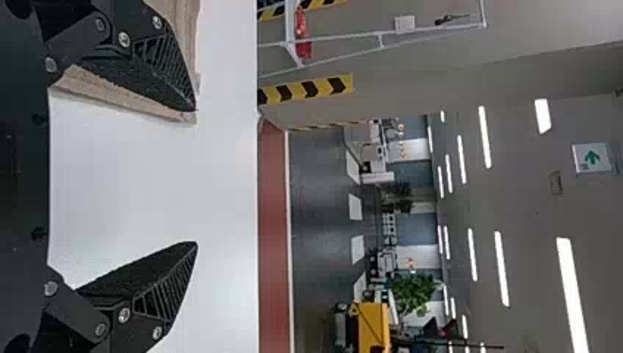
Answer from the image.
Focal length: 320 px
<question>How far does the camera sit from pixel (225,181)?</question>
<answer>It's 45.9 cm away.</answer>
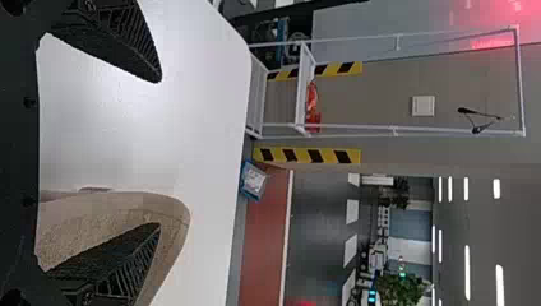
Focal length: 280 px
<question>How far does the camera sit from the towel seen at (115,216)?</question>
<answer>It's 22.7 cm away.</answer>
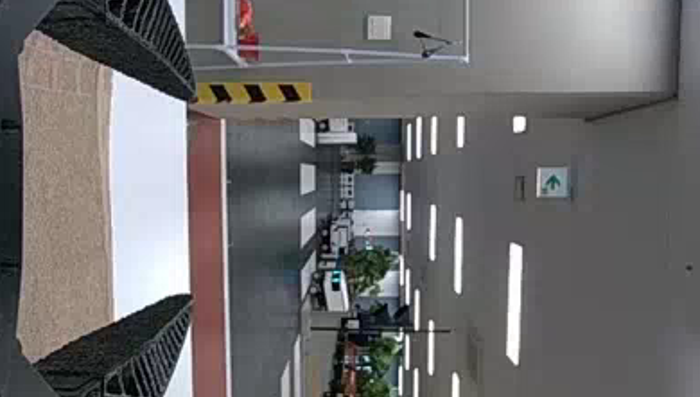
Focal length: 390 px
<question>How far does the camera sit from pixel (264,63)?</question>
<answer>It's 197.3 cm away.</answer>
